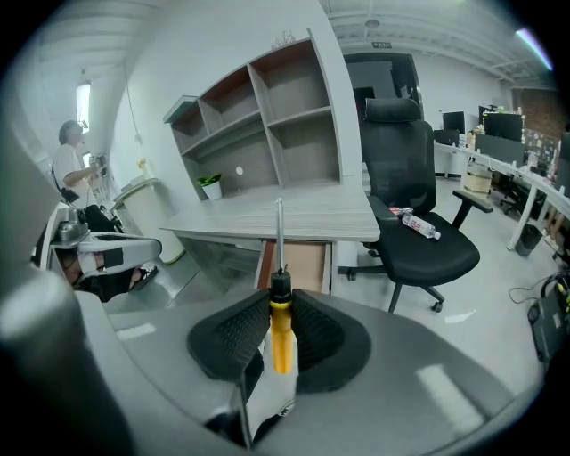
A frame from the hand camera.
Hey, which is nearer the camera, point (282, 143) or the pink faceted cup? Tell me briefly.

I can't answer that: there isn't a pink faceted cup in the photo.

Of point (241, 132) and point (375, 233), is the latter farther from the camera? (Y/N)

N

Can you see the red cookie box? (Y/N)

N

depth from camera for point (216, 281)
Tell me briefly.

The camera sees point (216, 281) at a depth of 932 millimetres.

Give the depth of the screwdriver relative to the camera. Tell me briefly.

Looking through the camera, the screwdriver is about 106 millimetres away.

